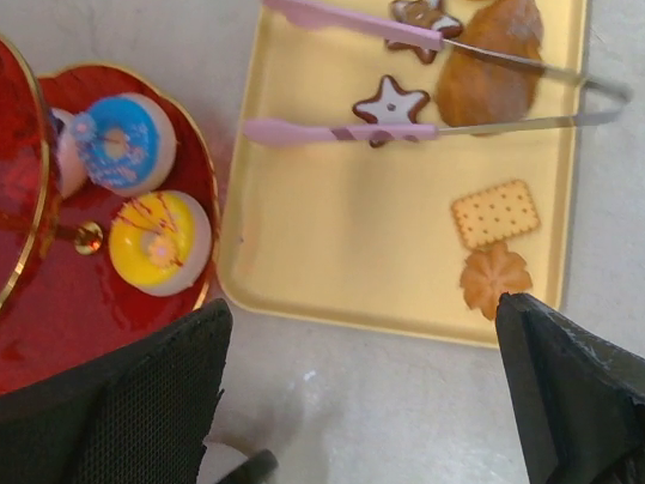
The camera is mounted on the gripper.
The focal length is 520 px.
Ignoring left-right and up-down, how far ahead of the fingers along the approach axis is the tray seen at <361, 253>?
~129 millimeters.
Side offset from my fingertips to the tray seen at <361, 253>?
Left by 16 millimeters.
